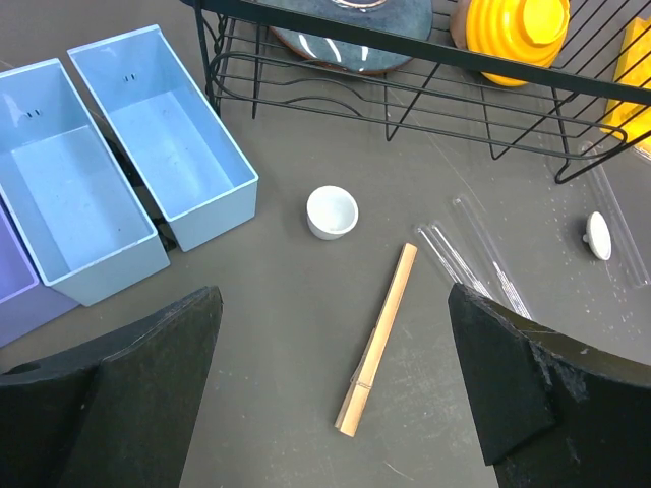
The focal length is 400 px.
How far into the scene is the short wooden stick @ x=378, y=339, counting from the camera? 13.3in.
How far into the scene is the surface at x=300, y=76, counting from the camera? 16.9in.
How far into the scene is the surface at x=280, y=279, counting from the camera? 13.9in.
How far into the scene is the surface at x=420, y=41, counting from the camera? 10.5in.
How far into the scene is the surface at x=543, y=290, counting from the camera? 15.8in.
